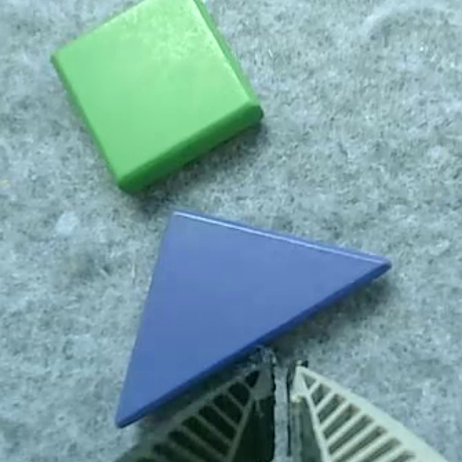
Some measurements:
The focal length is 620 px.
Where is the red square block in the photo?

The square block is green, not red, and it is near the top of the photo.

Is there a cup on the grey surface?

No, there is no cup.

Please work out how wide the green square at pixel x=155, y=79 is. Report lengths in mm.

35

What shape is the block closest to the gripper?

It is a triangle.

